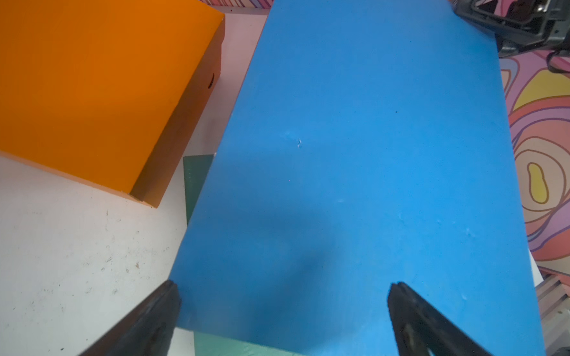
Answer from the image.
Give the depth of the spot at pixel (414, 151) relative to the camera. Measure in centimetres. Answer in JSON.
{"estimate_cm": 16.6}
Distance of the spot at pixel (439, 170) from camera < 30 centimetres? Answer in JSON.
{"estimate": true}
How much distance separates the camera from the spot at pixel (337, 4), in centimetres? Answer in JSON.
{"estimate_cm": 18.8}
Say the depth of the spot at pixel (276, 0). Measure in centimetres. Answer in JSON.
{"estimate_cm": 17.0}
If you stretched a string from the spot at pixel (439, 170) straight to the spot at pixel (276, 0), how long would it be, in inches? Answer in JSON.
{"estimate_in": 7.1}
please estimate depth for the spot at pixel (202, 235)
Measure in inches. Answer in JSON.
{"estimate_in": 4.4}
